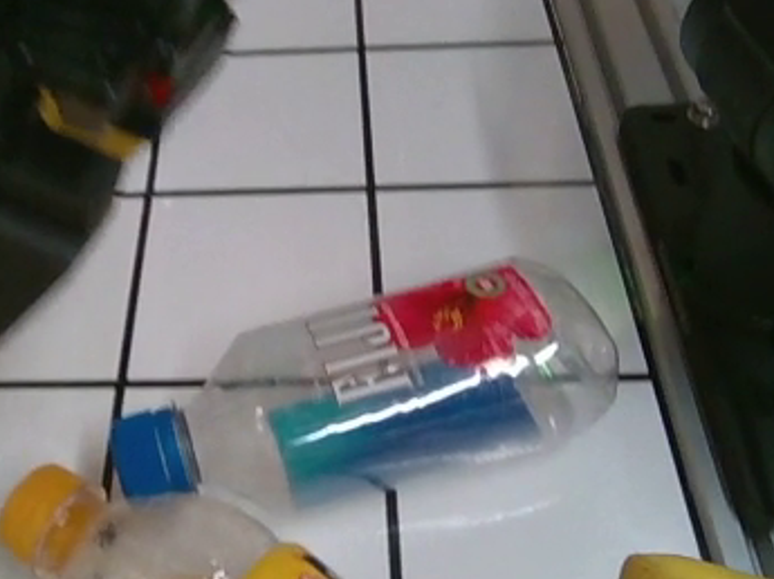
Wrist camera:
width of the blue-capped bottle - 6 cm.
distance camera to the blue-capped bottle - 28 cm.
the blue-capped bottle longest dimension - 16 cm.
